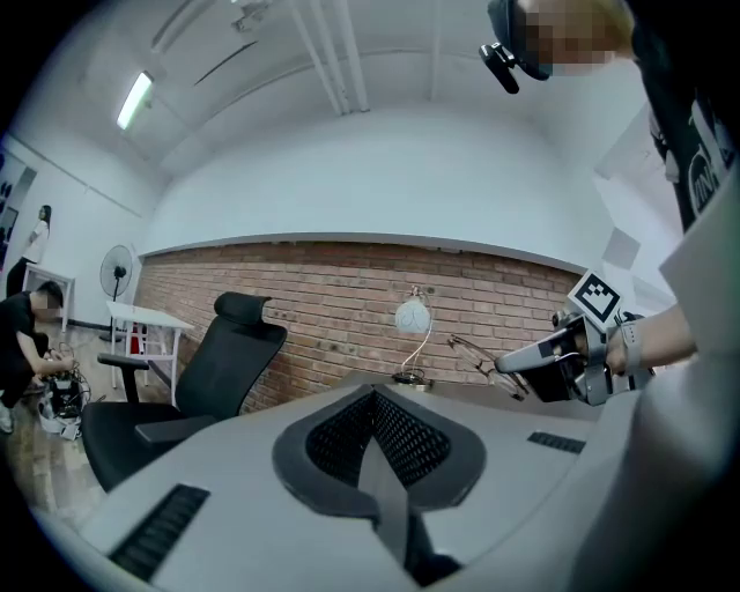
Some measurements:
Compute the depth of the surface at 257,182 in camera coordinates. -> approximately 112.3 cm
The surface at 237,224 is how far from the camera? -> approximately 104.9 cm
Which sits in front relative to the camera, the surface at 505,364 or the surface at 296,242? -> the surface at 505,364
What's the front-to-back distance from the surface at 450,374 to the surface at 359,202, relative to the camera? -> approximately 12.5 cm
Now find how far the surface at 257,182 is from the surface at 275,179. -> approximately 21.6 cm
